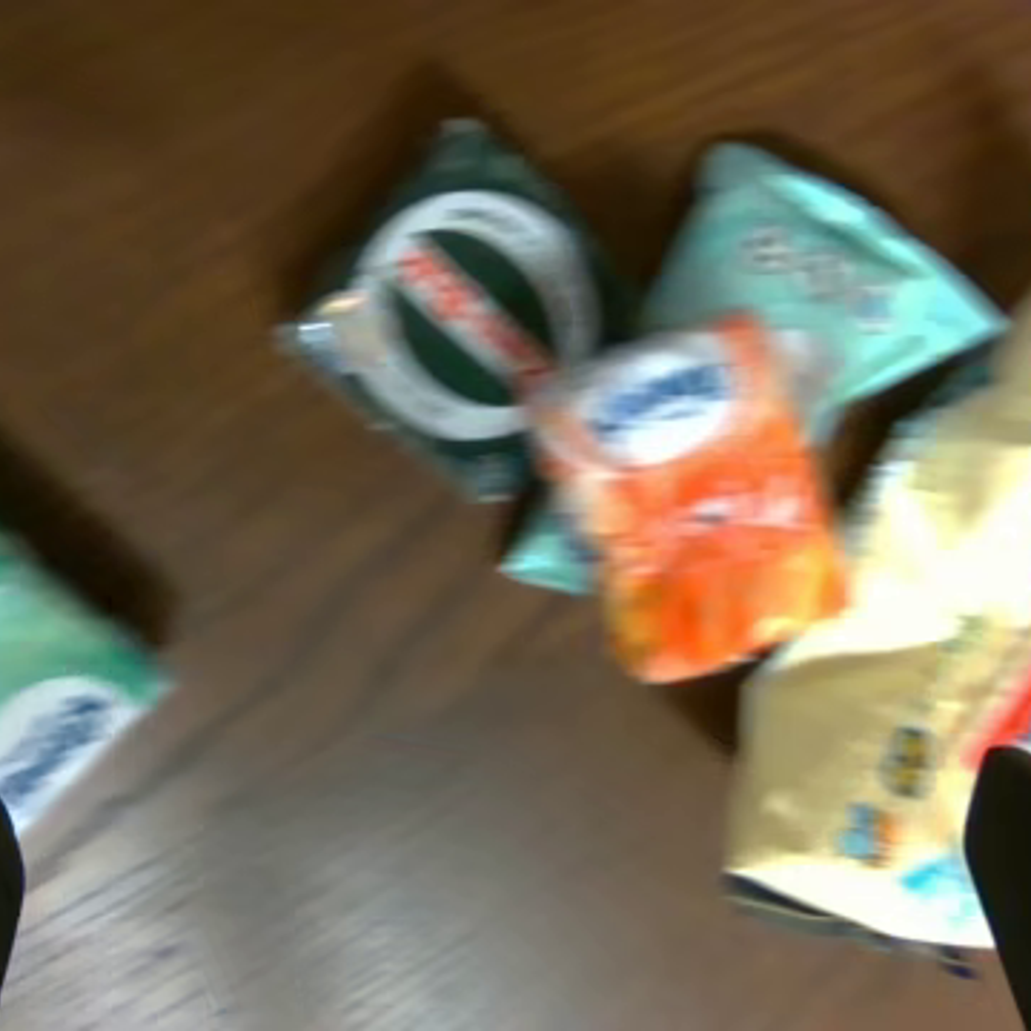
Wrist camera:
**Question:** Estimate how far the green-and-teal pack at (473, 299) lies from the orange pack at (680, 462) in the physical scene. Answer in inches. Just the number.
**Answer:** 2.3

**Question:** the orange pack at (680, 462), width
Answer in inches. Just the number.
**Answer:** 2.0

**Question:** Report the longest visible dimension of the orange pack at (680, 462). Answer in inches. Just the number.
**Answer:** 2.9

**Question:** I want to know how far the orange pack at (680, 462) is from the camera. Answer in inches. Just the number.
**Answer:** 7.8

